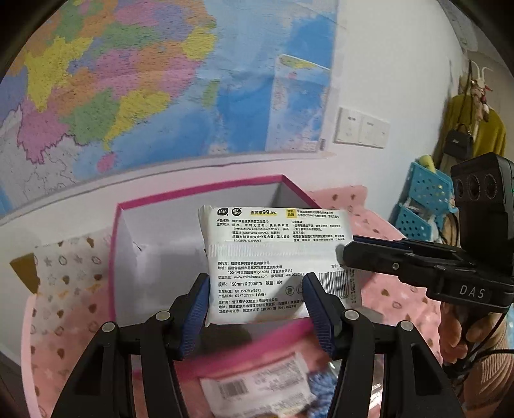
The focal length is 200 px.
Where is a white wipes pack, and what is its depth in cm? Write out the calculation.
Location: (279, 260)
Opposite edges: (275, 207), (275, 320)
Size in pixels = 320 - 207 = 113 px
True size ≈ 7.4 cm
Distance from the camera = focal length × true size / size in pixels = 200 × 7.4 / 113 = 13.1 cm
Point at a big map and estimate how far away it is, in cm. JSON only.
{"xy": [160, 83], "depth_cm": 19.7}
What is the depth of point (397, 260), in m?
0.098
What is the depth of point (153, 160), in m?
0.263
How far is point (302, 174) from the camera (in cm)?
42.3
